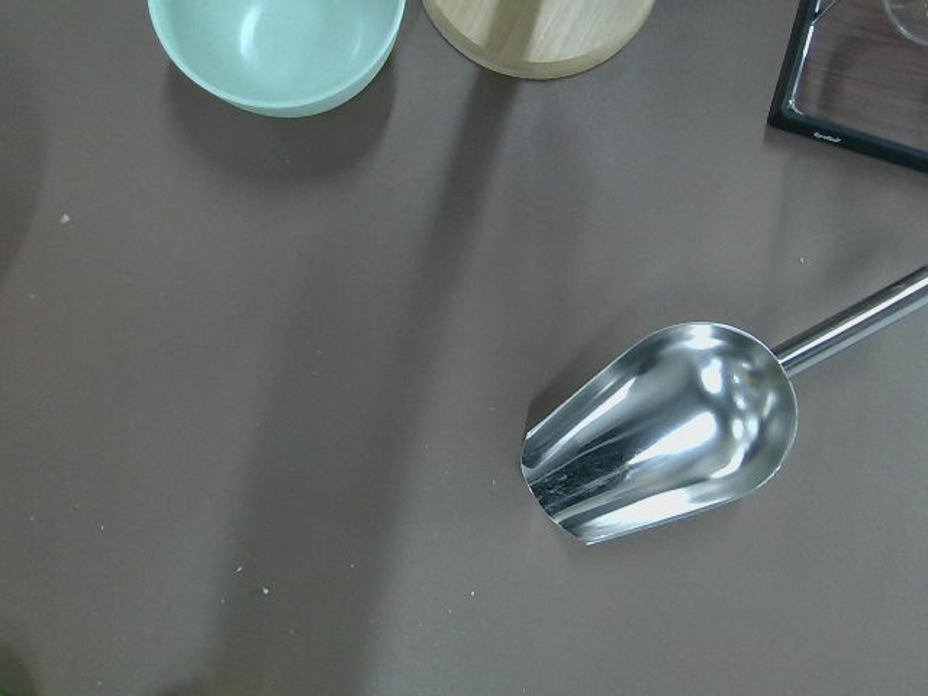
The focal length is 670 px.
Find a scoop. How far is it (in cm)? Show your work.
Pixel: (685, 427)
Endpoints: (709, 324), (762, 482)
Span in pixels = √((762 - 709)² + (482 - 324)²) = 167 px
True span ≈ 8.8 cm
Distance from the camera = focal length · true span / span in pixels = 670 · 8.8 / 167 = 35.3 cm
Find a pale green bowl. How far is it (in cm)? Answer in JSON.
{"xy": [271, 57], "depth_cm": 39.2}
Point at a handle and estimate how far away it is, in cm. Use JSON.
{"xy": [901, 297], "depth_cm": 34.1}
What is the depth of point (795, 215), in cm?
39.9
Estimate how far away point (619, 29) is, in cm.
39.6
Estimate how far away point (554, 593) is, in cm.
38.3
